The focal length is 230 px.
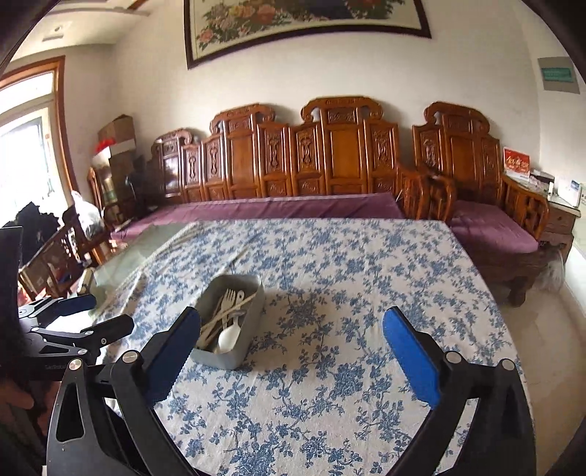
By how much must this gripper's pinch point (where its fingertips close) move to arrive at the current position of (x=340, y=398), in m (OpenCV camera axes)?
(0.072, 0.191, 0.148)

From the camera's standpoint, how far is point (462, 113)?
946mm

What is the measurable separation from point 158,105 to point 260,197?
4.423 feet

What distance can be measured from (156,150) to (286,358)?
6.756ft

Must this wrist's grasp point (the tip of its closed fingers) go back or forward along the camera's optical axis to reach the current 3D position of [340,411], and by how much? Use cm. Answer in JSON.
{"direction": "forward", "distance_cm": 12.9}

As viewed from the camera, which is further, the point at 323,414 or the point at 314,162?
the point at 314,162

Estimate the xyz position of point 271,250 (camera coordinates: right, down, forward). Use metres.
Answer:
(-0.061, 0.010, 0.673)

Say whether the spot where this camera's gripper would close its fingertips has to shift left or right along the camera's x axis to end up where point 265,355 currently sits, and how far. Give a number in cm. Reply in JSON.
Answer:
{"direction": "left", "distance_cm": 4.8}

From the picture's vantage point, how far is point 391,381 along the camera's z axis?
28.3 centimetres

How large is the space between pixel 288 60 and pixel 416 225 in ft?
4.37

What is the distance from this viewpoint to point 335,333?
15.36 inches

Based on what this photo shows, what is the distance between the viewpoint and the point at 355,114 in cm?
118.5

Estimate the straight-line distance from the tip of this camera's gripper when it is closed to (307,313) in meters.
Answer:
0.33

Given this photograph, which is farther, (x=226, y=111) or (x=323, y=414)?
(x=226, y=111)

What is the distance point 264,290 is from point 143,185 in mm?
1866

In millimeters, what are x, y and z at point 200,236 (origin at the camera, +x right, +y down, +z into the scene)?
(-353, -42, 824)

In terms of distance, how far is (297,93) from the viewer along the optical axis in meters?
1.24

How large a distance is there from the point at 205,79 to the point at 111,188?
1.24 metres

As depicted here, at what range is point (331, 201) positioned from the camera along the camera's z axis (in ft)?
4.15

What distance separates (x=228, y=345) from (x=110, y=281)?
60.9 centimetres

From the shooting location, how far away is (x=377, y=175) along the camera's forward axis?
1.27m

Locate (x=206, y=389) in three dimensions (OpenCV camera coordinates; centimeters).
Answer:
(-14.3, 24.0, 30.5)

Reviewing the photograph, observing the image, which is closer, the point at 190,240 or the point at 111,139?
the point at 190,240

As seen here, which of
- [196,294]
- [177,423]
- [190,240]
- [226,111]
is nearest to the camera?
[177,423]

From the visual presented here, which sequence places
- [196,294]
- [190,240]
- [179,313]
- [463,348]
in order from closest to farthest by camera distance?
[463,348] → [179,313] → [196,294] → [190,240]

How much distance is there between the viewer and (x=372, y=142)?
1.22 m

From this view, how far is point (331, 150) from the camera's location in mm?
1305
